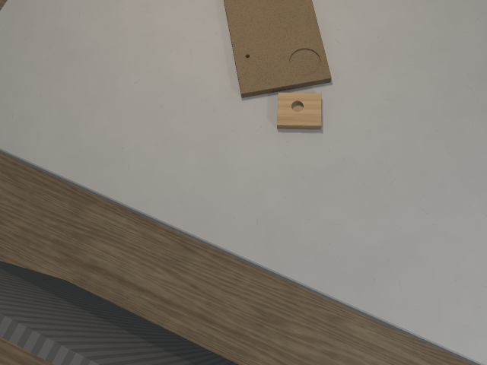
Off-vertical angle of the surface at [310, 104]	90°
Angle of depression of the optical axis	72°
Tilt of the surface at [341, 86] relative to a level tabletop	0°
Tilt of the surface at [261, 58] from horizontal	0°
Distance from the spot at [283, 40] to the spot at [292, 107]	0.108 metres
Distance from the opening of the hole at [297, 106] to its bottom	0.009 metres
